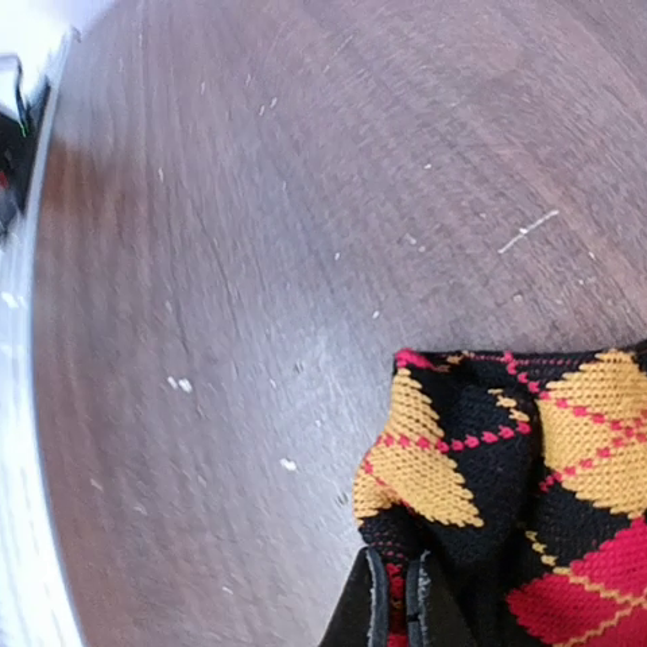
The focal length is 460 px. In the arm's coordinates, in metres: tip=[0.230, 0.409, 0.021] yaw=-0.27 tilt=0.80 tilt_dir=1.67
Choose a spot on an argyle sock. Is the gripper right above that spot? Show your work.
Argyle sock: at (607, 498)
Spot straight below the gripper: (409, 559)
Error right in the picture ≈ 0.045 m
Error up in the picture ≈ 0.014 m
Picture right, in the arm's axes = (cos(yaw), sin(yaw)) = (cos(-0.27), sin(-0.27)) = (0.964, -0.267)
Picture up, in the arm's axes = (-sin(yaw), cos(yaw)) = (0.267, 0.964)
Move = error right × picture right + error up × picture up = 0.045 × (0.964, -0.267) + 0.014 × (0.267, 0.964) = (0.047, 0.001) m
New position = tip + move = (0.230, 0.409) + (0.047, 0.001) = (0.277, 0.410) m
Distance to move = √(0.047² + 0.001²) = 0.047 m
Lined up (within 0.02 m)? 0.047 ≥ 0.02, so no
